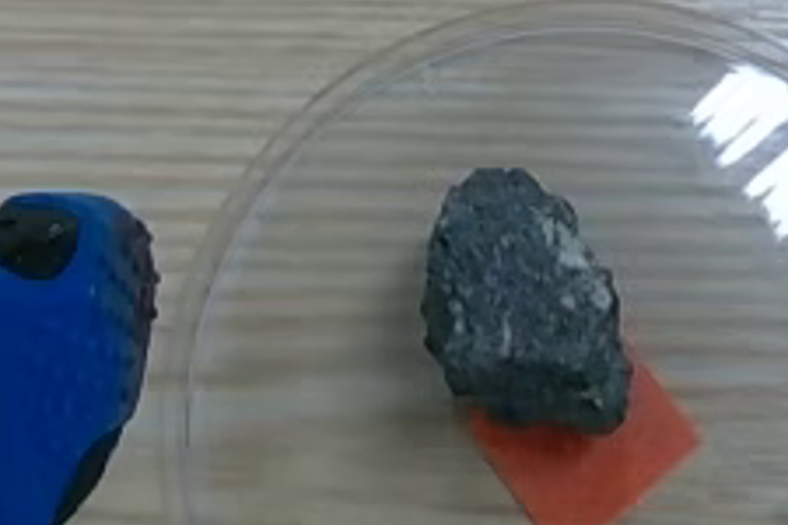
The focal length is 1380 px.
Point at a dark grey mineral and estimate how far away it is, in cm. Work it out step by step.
Pixel: (520, 309)
Edges: (518, 425), (542, 188)
Size in pixels = sqrt((542 - 518)**2 + (425 - 188)**2) = 238 px
Actual size ~ 2.6 cm
Depth = focal length * actual size / size in pixels = 1380 * 2.6 / 238 = 15.1 cm
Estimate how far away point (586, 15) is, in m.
0.165
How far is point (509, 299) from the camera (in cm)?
13.8
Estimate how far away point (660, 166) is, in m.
0.163
